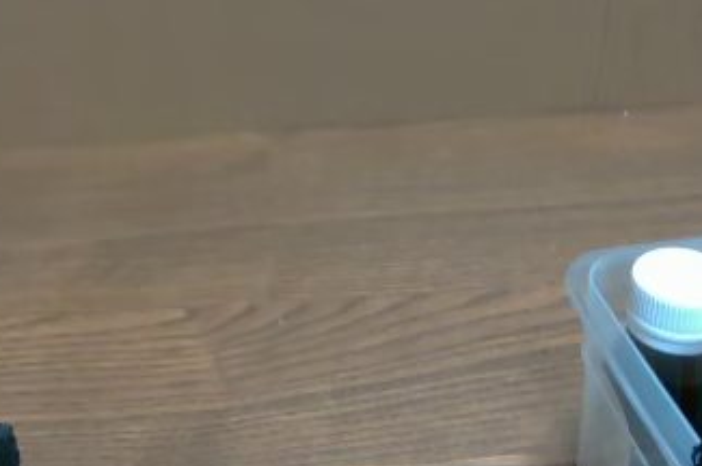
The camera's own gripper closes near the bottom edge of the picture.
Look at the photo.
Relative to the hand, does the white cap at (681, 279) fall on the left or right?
Right, as far as I can tell.
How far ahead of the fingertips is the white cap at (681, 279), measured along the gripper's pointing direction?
Approx. 11.0 cm.
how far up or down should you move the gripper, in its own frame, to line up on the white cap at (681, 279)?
Shift 3.8 cm down.
